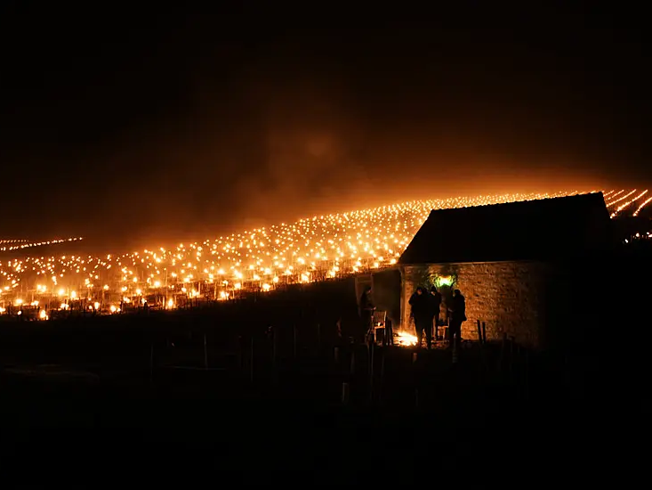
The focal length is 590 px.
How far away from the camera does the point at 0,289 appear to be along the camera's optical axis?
1153 inches

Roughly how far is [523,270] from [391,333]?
4.25 m

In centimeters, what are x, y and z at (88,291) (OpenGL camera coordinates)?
(-1103, -217, -2763)

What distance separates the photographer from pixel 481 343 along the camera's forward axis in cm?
1441

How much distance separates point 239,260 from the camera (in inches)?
1301

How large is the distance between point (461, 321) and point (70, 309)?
16234 mm

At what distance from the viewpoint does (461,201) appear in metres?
39.2

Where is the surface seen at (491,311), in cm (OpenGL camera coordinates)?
(491, -196, -1736)

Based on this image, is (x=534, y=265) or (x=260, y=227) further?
(x=260, y=227)

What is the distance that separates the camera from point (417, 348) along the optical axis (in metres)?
16.0

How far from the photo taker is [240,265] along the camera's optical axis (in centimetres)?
3186

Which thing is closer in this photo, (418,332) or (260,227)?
(418,332)

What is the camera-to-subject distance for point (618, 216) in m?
34.4

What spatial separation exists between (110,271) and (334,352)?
2062 cm

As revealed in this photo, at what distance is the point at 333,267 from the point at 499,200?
14.9m

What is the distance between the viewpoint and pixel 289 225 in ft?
131

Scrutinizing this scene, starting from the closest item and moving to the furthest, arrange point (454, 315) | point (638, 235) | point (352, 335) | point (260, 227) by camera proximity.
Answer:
point (454, 315), point (352, 335), point (638, 235), point (260, 227)

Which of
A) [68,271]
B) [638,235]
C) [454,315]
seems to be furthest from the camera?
[68,271]

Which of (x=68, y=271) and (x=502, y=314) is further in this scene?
(x=68, y=271)

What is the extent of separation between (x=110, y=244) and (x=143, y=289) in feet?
51.6

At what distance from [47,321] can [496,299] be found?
642 inches

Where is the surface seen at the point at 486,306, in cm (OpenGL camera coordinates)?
(480, -182, -1746)

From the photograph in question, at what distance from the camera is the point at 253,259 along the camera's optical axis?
33101 millimetres
